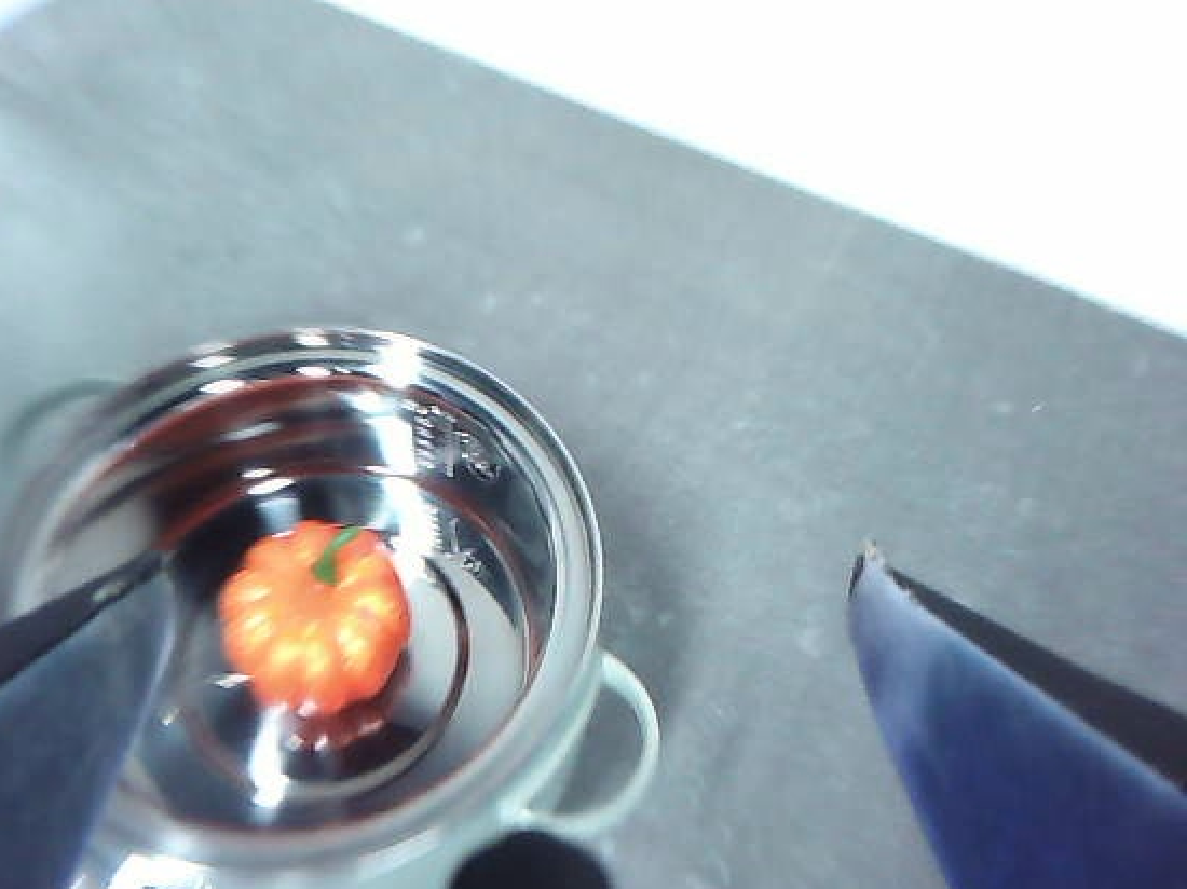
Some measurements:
Operator: how far away is the pumpkin at [314, 618] from the camera in this shot
I need it in mm. Reply in plain English.
Robot: Depth: 399 mm.
Operator: Can you estimate how wide the pumpkin at [314, 618] actually is? I need it in mm. Reply in plain English.
Robot: I'd put it at 77 mm.
Operator: Could you work out the distance between the pot at [519, 527] and the pumpkin at [314, 618]? I need it in mm. Reply in plain English.
Robot: About 98 mm, straight-line.
Operator: What depth does the camera see the pot at [519, 527] at? I need it in mm. Reply in plain English.
Robot: Close to 439 mm.
